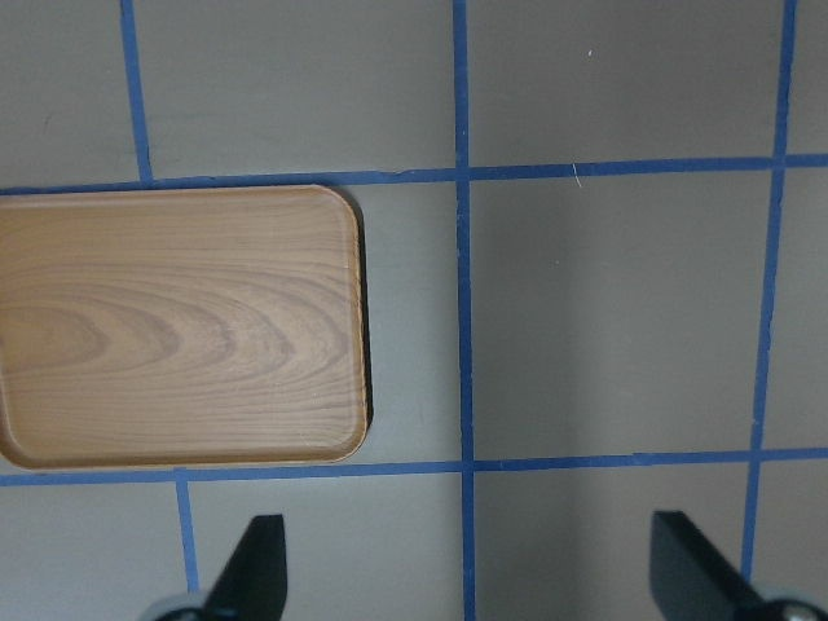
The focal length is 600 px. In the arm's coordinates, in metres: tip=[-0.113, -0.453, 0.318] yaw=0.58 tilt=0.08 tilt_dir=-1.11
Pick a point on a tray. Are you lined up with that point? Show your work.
Tray: pixel (183, 324)
Going straight down, the gripper lands at: (436, 312)
Offset right in the image ≈ -0.202 m
Offset up in the image ≈ -0.007 m
Image right, in the arm's axes = (cos(yaw), sin(yaw)) = (cos(0.58), sin(0.58)) = (0.836, 0.548)
Image up, in the arm's axes = (-sin(yaw), cos(yaw)) = (-0.548, 0.836)
Move = offset right × image right + offset up × image up = -0.202 × (0.836, 0.548) + (-0.007) × (-0.548, 0.836) = (-0.165, -0.117) m
New position = tip + move = (-0.113, -0.453) + (-0.165, -0.117) = (-0.278, -0.570) m
Distance to move = √((-0.165)² + (-0.117)²) = 0.202 m
Lined up (within 0.02 m)? 0.202 ≥ 0.02, so no
